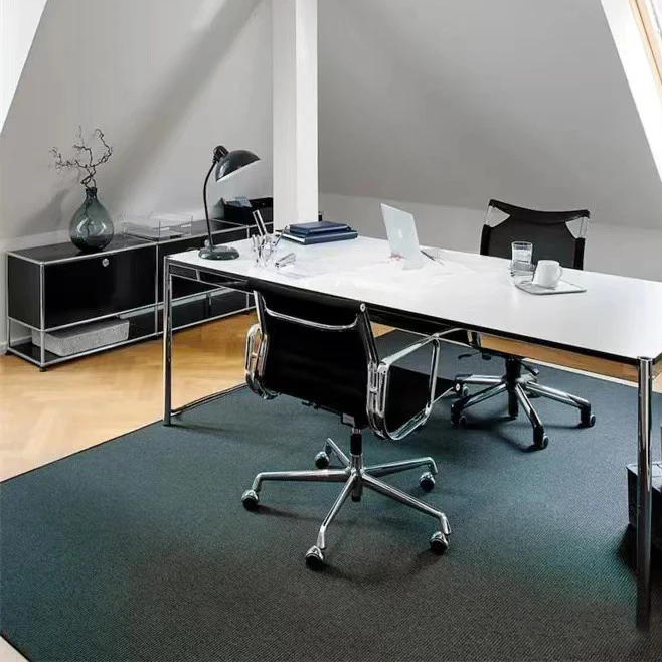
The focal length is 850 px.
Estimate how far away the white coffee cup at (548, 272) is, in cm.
336.1
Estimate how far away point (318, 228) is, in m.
4.258
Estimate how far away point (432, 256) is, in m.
3.930
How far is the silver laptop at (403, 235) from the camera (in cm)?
369.5
